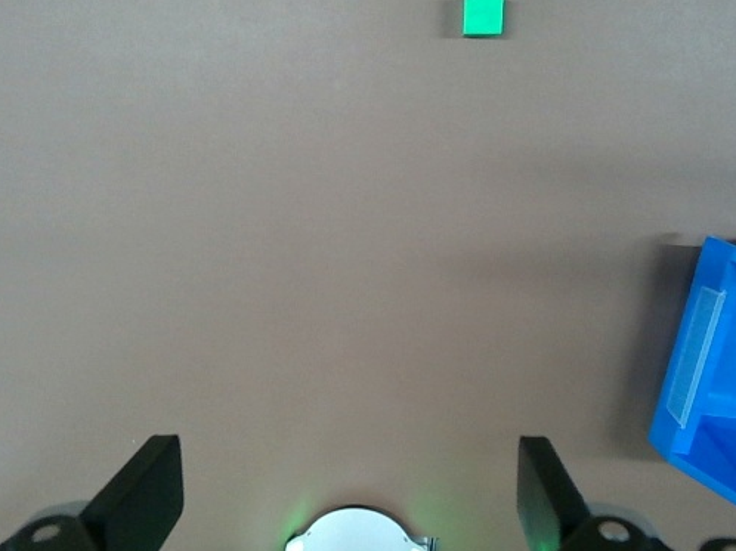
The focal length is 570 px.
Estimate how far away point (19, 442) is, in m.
0.741
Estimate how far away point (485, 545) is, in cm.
74.5
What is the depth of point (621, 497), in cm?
71.3
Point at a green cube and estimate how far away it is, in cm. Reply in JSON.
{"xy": [482, 21], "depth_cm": 53.4}
